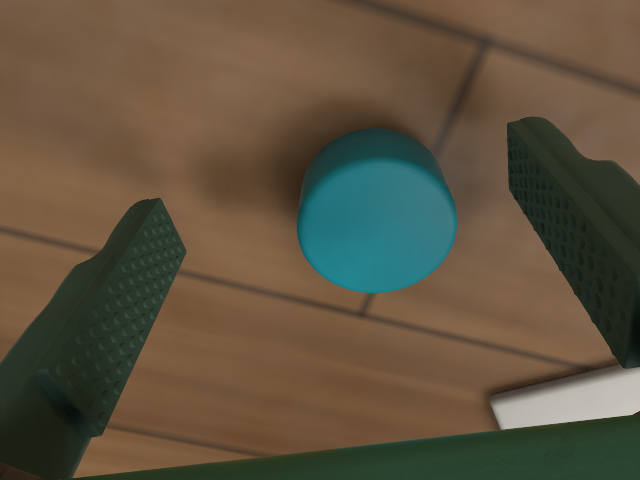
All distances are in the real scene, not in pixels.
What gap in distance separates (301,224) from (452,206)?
1.86 inches

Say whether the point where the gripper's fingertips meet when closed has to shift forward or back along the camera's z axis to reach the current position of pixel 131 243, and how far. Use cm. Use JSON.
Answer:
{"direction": "back", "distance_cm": 1.8}

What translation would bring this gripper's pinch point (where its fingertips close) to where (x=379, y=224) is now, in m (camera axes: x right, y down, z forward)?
(0.015, 0.009, 0.004)

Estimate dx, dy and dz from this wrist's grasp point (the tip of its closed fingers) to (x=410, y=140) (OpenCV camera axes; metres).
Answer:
(0.026, -0.018, 0.010)

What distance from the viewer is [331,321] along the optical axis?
21.1 centimetres

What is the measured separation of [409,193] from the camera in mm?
142

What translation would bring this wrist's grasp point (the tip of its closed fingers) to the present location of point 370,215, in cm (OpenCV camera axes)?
(1.2, 0.7, 0.2)

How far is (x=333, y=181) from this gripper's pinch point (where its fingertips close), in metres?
0.005

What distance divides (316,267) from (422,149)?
0.172 feet

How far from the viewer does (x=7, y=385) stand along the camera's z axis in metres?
0.09

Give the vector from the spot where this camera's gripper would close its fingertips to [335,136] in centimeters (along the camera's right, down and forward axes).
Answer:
(0.2, -2.1, 1.7)

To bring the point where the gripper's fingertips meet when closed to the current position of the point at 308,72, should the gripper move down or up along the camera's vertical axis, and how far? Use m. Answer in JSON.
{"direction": "up", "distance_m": 0.039}

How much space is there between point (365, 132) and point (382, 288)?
5.3 cm

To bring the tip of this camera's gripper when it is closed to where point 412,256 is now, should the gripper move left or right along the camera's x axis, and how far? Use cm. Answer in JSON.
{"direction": "right", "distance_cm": 2.7}

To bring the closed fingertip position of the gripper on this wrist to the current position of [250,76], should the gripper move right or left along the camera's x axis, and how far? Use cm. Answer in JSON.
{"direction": "left", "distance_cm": 2.6}

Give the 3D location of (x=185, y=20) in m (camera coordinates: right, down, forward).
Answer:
(-0.041, -0.067, 0.143)

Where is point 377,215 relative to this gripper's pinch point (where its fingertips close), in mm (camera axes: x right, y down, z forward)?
(14, 7, 2)

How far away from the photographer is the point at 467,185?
0.562 ft

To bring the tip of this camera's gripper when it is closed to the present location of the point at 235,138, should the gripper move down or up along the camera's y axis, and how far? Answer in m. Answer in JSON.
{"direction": "up", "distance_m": 0.021}

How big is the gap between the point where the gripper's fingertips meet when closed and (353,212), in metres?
0.009
